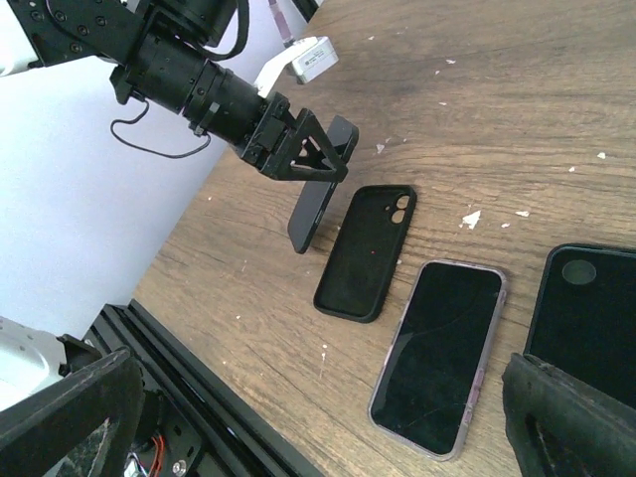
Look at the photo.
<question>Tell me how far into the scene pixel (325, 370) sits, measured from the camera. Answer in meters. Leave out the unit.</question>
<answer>0.366</answer>
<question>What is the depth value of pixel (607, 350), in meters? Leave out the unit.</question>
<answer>0.242</answer>
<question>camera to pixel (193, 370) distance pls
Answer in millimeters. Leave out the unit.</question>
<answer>476</answer>
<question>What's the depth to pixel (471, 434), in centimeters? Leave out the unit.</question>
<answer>27.2</answer>
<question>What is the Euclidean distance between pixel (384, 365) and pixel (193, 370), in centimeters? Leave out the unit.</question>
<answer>26.4</answer>
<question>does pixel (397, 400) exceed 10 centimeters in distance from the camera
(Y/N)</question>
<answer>Y</answer>
